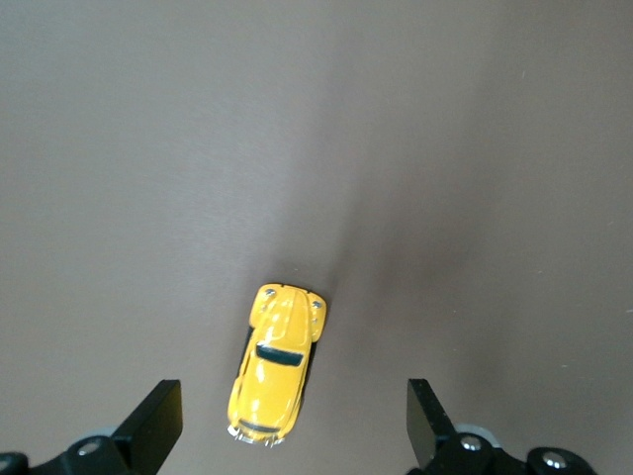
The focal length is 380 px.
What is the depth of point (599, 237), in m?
0.263
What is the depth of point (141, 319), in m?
0.259
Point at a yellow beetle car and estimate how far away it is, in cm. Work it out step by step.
Position in the image: (287, 321)
Edge pixels: (253, 443), (296, 287)
Size in pixels = sqrt((296 - 253)**2 + (443 - 287)**2) = 162 px
True size ~ 10.2 cm
Distance from the camera = focal length * true size / size in pixels = 380 * 10.2 / 162 = 23.9 cm
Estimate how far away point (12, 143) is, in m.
0.247
